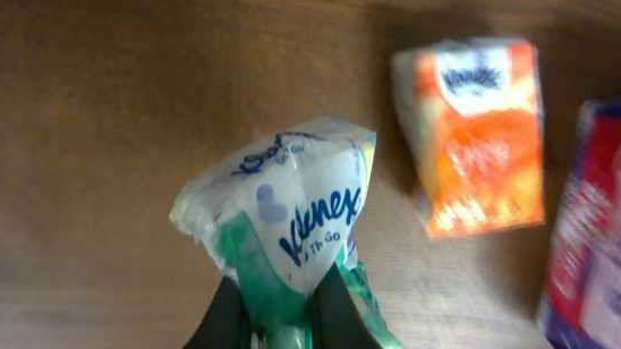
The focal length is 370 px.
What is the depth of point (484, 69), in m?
0.140
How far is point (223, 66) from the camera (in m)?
0.157
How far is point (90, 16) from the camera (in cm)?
14.9
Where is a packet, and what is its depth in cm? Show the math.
Position in the image: (468, 104)
Edge pixels: (462, 43), (481, 231)
Apparent span = √((481 - 462)² + (231 - 43)²) = 189 px
Actual span ≈ 7.8 cm
Depth = focal length · actual span / apparent span = 370 · 7.8 / 189 = 15.3 cm
